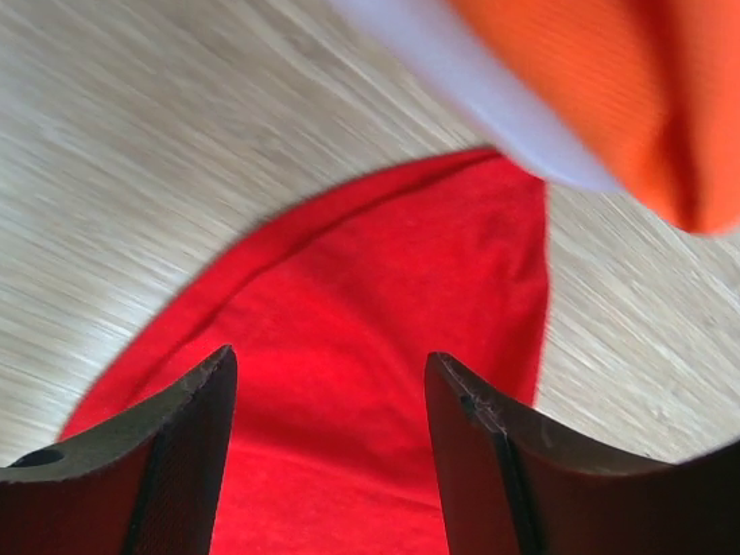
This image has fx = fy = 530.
[request] Checking: how far is the spot at pixel (192,150) from my camera right now?
[reply] 17.9cm.
[request] Tell me which of the spot at pixel (690,369) and the spot at pixel (522,222) sits nearer to the lens.
[reply] The spot at pixel (522,222).
[request] Checking: how far is the spot at pixel (255,431) from the spot at pixel (213,22)?
[reply] 15.7cm.
[request] Nearer to camera: the spot at pixel (190,8), or the spot at pixel (255,431)?
[reply] The spot at pixel (190,8).
[request] Determine the distance from the spot at pixel (690,369) to the spot at pixel (151,496).
[reply] 31.1cm.
[request] Pick the farther one: the spot at pixel (151,496) or the spot at pixel (213,22).
[reply] The spot at pixel (213,22).
